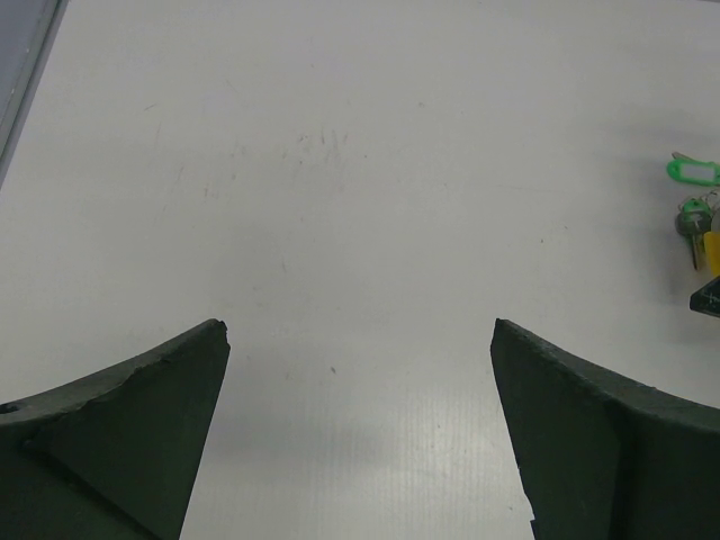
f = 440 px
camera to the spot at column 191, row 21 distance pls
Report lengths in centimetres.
42.8 cm
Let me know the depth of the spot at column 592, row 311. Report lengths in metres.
0.363 m
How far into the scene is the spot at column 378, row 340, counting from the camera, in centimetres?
34.6 cm
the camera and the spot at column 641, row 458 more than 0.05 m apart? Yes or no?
yes
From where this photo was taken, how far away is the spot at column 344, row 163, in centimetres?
39.0 cm
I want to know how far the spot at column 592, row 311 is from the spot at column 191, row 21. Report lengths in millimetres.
458 mm
